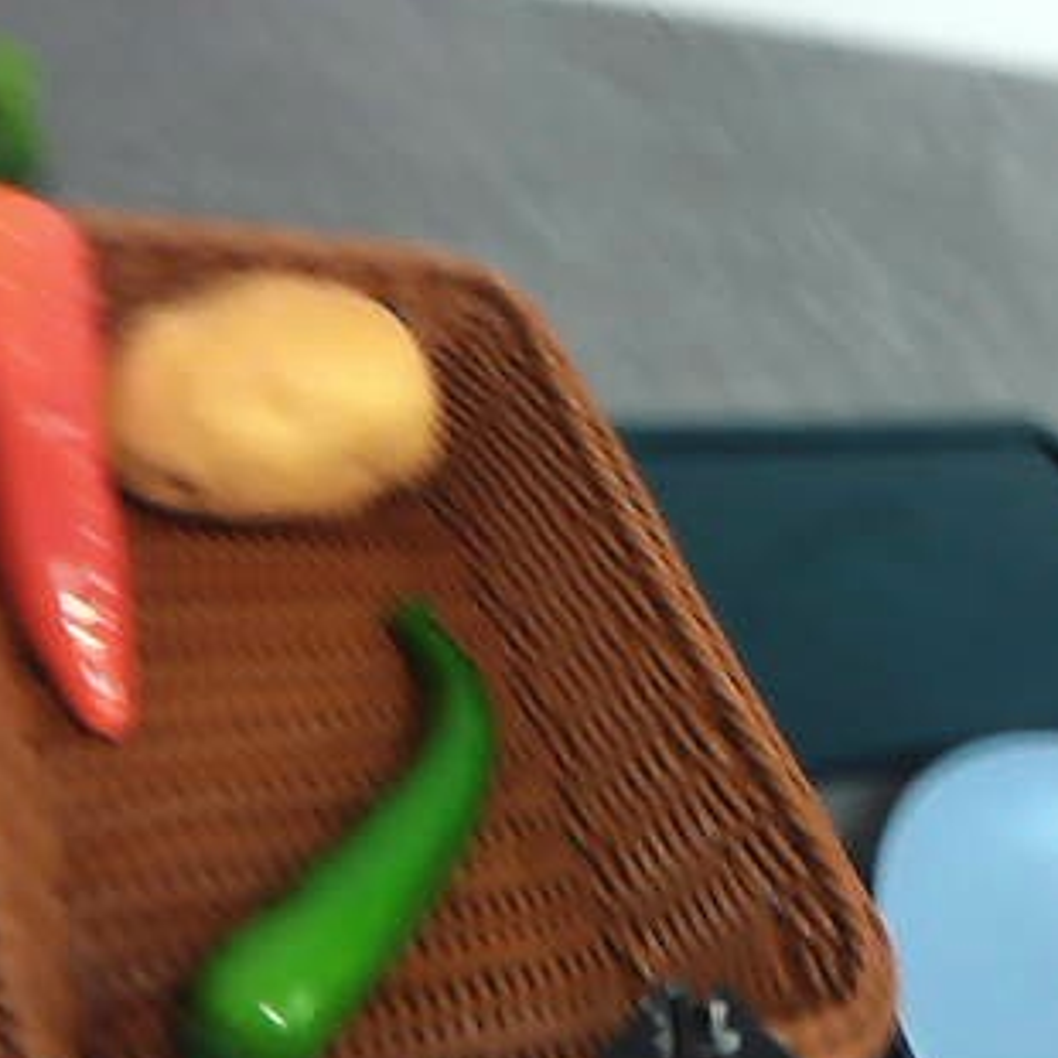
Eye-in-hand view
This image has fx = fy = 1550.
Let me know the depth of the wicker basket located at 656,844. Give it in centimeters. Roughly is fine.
39 centimeters
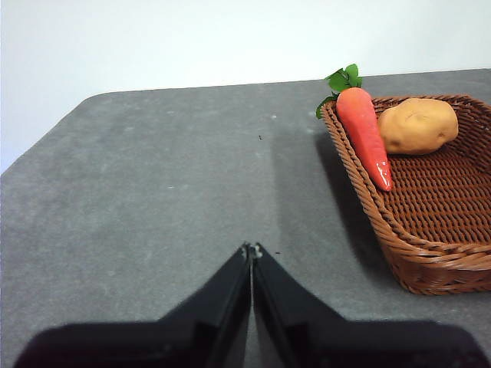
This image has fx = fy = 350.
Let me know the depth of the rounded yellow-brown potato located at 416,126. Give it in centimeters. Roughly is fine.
38 centimeters
